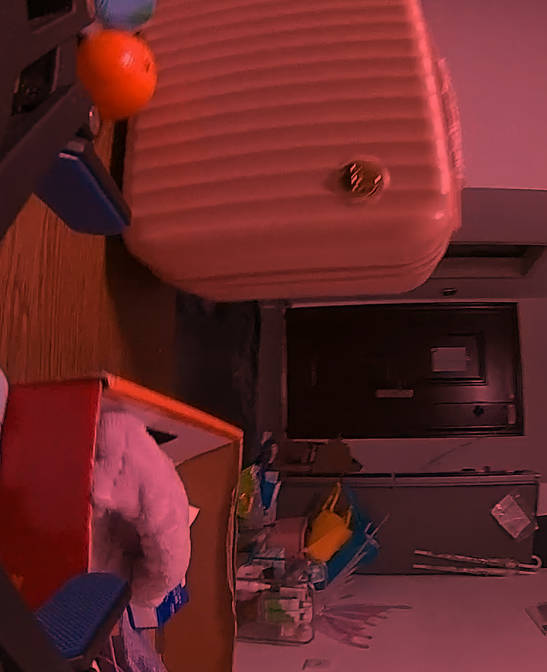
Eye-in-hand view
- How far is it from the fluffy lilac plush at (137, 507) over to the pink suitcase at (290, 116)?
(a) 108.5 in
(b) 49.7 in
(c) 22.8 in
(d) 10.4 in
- (d) 10.4 in
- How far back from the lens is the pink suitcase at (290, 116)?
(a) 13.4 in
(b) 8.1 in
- (a) 13.4 in
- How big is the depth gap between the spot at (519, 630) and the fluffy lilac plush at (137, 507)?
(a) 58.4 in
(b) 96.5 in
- (a) 58.4 in
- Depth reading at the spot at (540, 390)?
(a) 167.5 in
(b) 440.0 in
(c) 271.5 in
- (a) 167.5 in
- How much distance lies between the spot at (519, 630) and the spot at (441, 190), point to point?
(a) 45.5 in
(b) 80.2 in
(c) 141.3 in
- (b) 80.2 in
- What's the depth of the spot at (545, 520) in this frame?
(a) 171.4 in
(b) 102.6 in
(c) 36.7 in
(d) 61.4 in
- (b) 102.6 in
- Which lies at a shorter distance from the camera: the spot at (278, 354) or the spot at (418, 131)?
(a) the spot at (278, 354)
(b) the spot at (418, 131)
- (b) the spot at (418, 131)
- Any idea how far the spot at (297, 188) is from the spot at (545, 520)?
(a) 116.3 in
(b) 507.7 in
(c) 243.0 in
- (a) 116.3 in
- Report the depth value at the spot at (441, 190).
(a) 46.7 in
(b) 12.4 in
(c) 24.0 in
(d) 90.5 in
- (b) 12.4 in
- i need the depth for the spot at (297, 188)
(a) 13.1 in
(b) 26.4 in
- (a) 13.1 in
